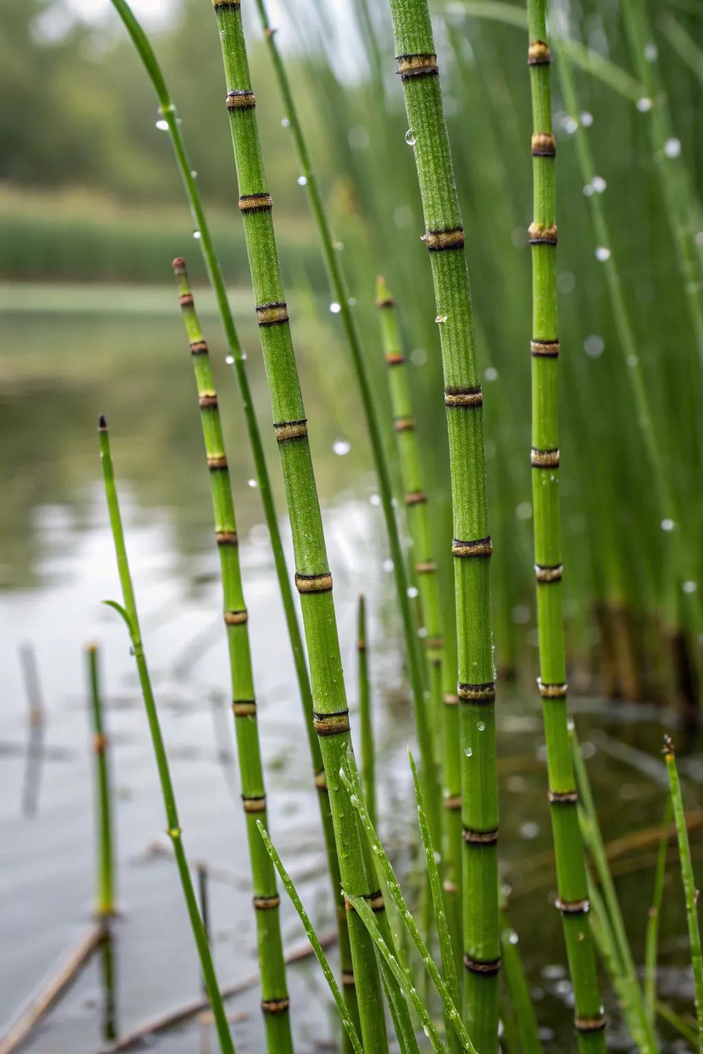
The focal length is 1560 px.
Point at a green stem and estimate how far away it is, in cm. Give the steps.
Location: (102, 794)
Edges: (94, 644), (106, 916)
Size in pixels = √((106 - 94)² + (916 - 644)²) = 272 px
Actual size ≈ 15.2 cm
Depth = focal length · actual size / size in pixels = 1560 · 15.2 / 272 = 87.2 cm
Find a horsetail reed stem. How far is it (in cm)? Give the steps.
Location: (303, 509)
Edges: (228, 7), (376, 1048)
Size in pixels = √((376 - 228)² + (1048 - 7)²) = 1051 px
Actual size ≈ 32.3 cm
Depth = focal length · actual size / size in pixels = 1560 · 32.3 / 1051 = 47.9 cm
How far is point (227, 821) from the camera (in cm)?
113.1
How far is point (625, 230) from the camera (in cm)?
114.6
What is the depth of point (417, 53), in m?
0.455
